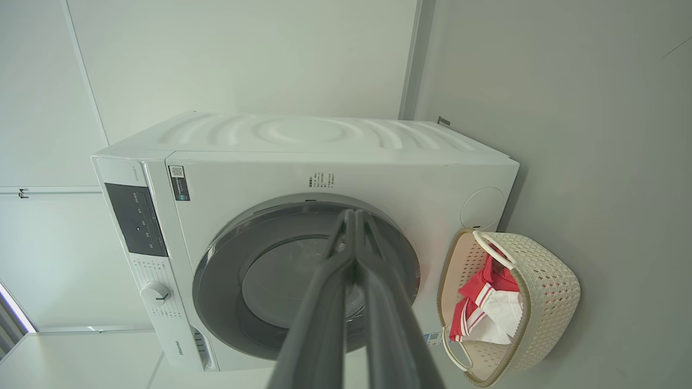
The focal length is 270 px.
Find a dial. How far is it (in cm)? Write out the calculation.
Pixel: (155, 293)
Opposite edges: (144, 285), (162, 303)
Apparent span = √((162 - 144)² + (303 - 285)²) = 25 px
True span ≈ 4.3 cm
Depth = focal length · true span / apparent span = 270 · 4.3 / 25 = 46.4 cm
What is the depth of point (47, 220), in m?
0.838
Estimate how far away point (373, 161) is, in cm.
41.2
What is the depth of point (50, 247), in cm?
88.1
